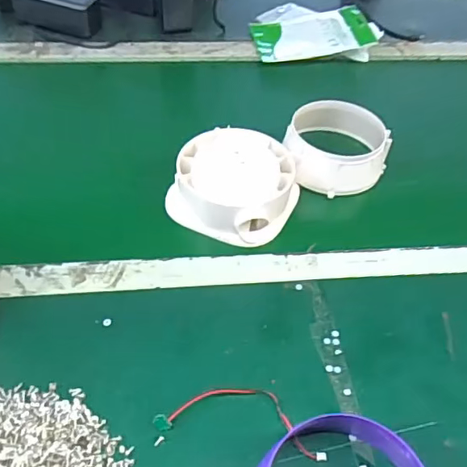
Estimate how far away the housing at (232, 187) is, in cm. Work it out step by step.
Endpoints: (166, 192), (300, 192)
Physical span ≈ 15.1 cm
Span in pixels = 300 − 166 = 134 px
Focal length ≈ 500 px
Distance = focal length × physical span / span in pixels = 500 × 15.1 / 134 = 56.3 cm
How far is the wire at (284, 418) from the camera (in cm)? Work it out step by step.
Endpoints: (153, 419), (326, 454)
Physical span ≈ 14.5 cm
Span in pixels = √((326 − 153)² + (454 − 419)²) = 177 px
Distance = focal length × physical span / span in pixels = 500 × 14.5 / 177 = 41.0 cm
